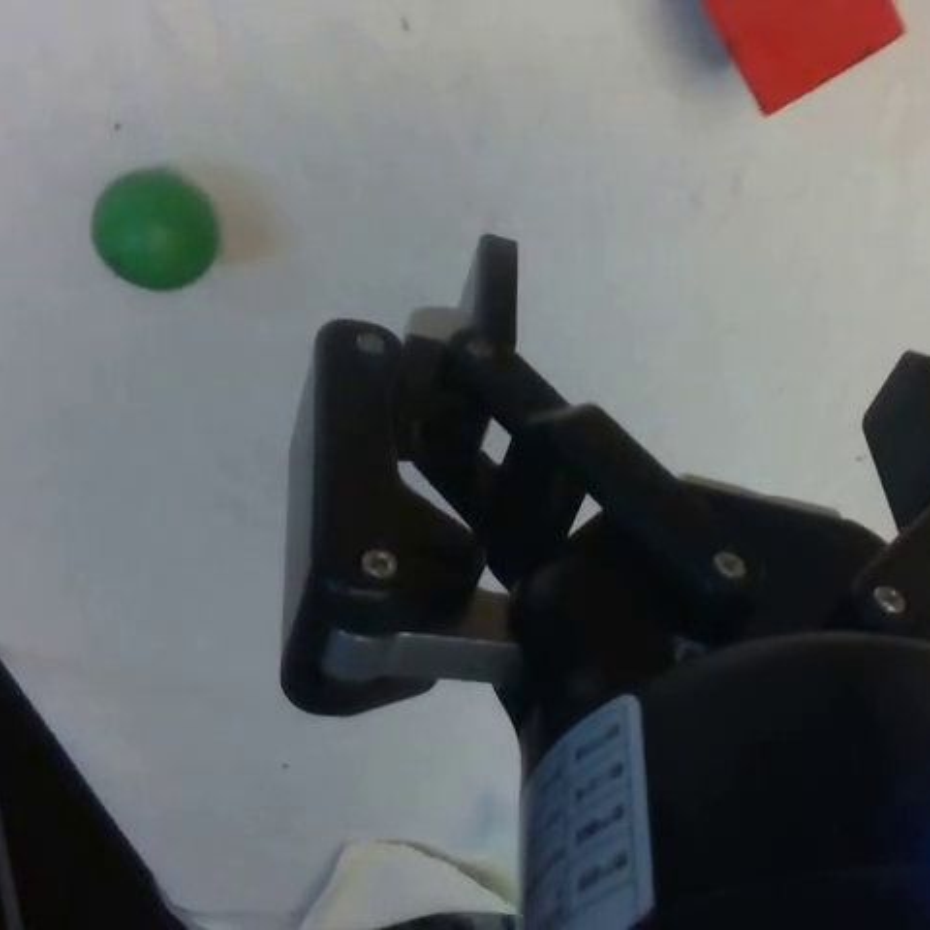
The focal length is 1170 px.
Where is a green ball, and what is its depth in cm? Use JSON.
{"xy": [155, 229], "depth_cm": 41.9}
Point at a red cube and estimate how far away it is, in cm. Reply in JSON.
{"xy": [803, 41], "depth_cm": 36.6}
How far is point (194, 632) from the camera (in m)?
0.622
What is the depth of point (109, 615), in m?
0.612
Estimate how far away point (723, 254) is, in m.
0.474
